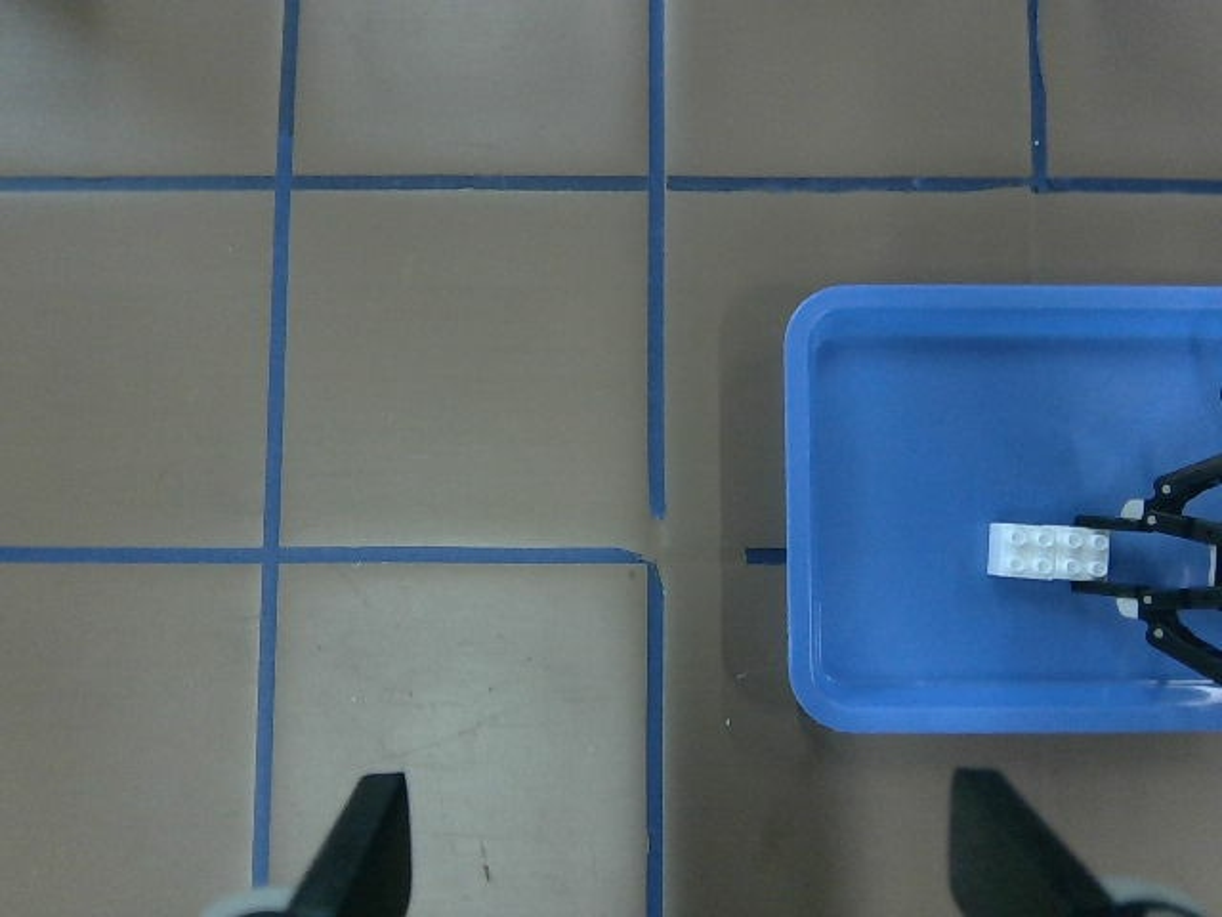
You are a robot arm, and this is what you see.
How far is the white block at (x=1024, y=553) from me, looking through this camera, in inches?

20.7 in

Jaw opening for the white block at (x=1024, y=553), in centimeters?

3.2 cm

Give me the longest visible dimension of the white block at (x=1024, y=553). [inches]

2.7 in

